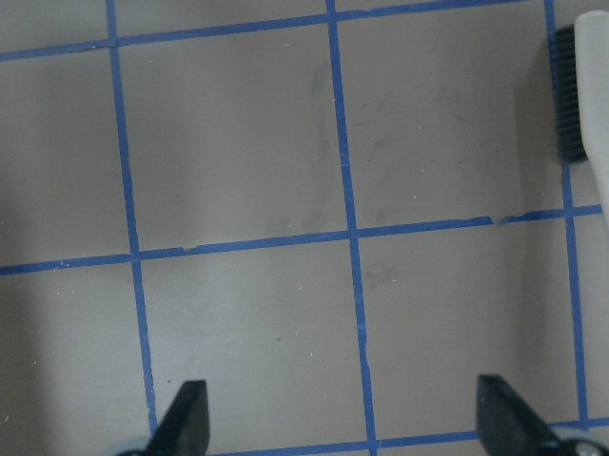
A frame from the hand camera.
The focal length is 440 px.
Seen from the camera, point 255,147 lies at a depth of 48.6 cm.
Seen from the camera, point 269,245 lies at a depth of 49.0 cm.
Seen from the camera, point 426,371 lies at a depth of 49.2 cm.
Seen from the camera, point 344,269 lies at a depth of 48.9 cm.
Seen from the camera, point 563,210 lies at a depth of 48.3 cm.
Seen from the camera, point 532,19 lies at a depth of 47.5 cm.
